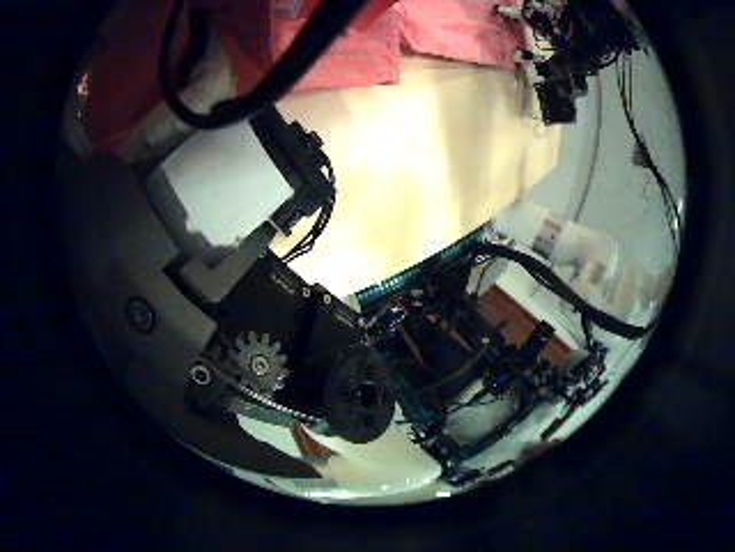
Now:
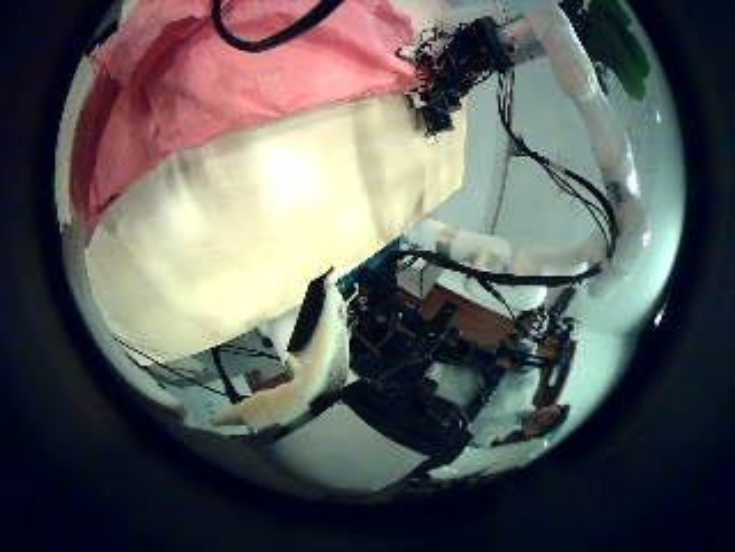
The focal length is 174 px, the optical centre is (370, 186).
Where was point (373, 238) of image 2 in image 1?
[461, 216]
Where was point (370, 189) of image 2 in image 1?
[470, 131]
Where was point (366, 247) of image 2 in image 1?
[449, 229]
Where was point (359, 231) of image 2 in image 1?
[445, 200]
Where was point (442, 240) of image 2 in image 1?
[543, 233]
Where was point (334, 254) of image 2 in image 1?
[400, 233]
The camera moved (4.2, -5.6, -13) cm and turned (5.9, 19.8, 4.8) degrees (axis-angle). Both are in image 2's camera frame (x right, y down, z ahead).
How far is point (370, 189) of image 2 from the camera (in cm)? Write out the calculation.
In image 1: (470, 131)
Lens distortion: too large to triangulate
Estimated depth: about 34.2 cm
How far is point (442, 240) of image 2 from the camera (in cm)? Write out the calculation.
In image 1: (543, 233)
Lens distortion: too large to triangulate
Estimated depth: about 45.8 cm
